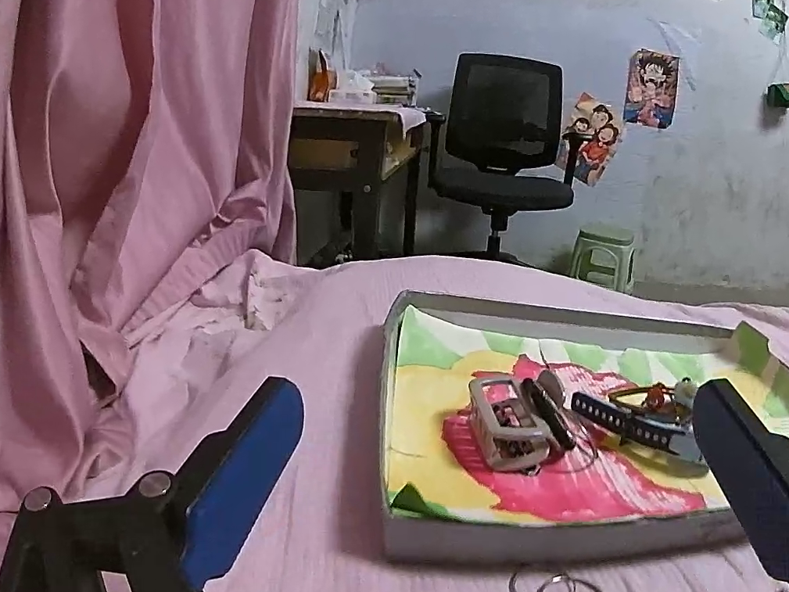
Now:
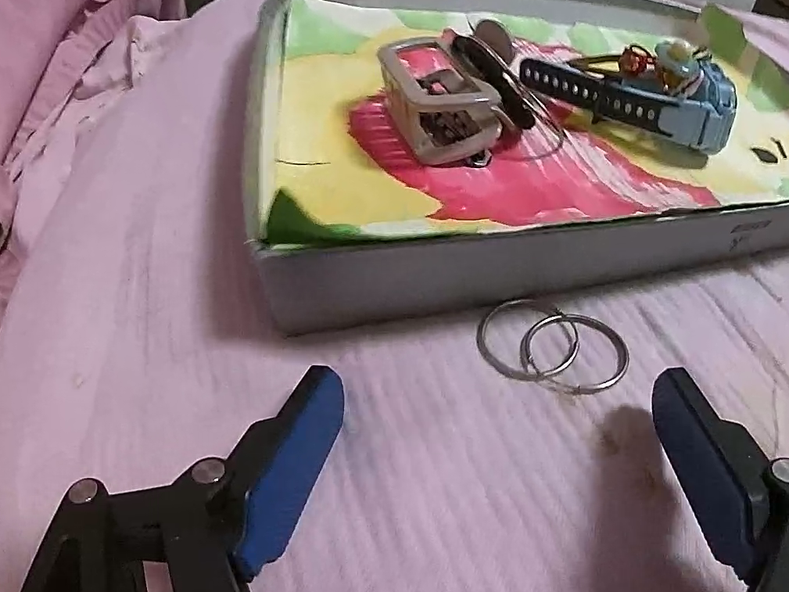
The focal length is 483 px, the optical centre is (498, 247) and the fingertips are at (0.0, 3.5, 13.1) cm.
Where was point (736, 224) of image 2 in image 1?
[701, 523]
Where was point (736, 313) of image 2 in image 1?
[697, 584]
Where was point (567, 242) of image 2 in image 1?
[575, 534]
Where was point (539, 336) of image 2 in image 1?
[550, 587]
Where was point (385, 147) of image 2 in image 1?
[466, 452]
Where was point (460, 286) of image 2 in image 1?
[503, 552]
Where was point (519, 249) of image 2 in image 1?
[543, 536]
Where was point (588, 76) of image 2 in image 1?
[620, 410]
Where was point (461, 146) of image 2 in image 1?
[520, 460]
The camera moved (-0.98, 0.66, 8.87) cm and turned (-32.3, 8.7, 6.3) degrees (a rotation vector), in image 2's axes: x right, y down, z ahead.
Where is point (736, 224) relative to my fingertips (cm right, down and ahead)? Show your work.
Same point in image 1: (701, 523)
Lens distortion: too large to triangulate
Estimated depth ~ 15.2 cm
Right of the camera ~ 8.2 cm
Down from the camera ~ -0.8 cm
Offset = (right, down, depth) - fingertips = (8.2, -0.8, 15.2) - (0.0, 3.5, 13.1) = (8.2, -4.3, 2.1) cm
If I closed now, would that point be between the fingertips? no
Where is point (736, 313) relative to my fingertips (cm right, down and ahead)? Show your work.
Same point in image 1: (697, 584)
Lens distortion: too large to triangulate
Estimated depth ~ 15.5 cm
Right of the camera ~ 8.5 cm
Down from the camera ~ 2.3 cm
Offset = (right, down, depth) - fingertips = (8.5, 2.3, 15.5) - (0.0, 3.5, 13.1) = (8.5, -1.2, 2.4) cm
If I closed now, would that point be between the fingertips? no
